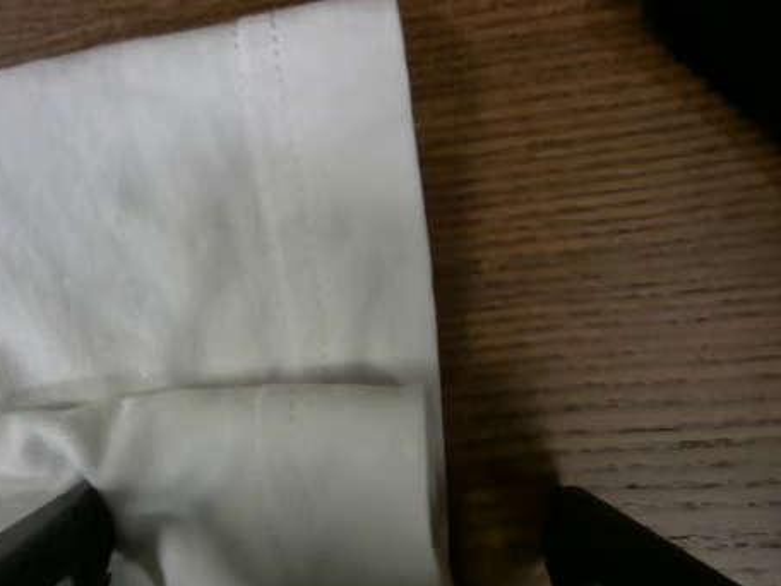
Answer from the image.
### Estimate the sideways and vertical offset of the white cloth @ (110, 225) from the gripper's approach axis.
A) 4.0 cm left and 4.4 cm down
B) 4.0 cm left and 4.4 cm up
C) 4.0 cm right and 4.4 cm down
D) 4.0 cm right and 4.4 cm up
B

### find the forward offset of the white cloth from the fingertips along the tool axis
2.2 cm

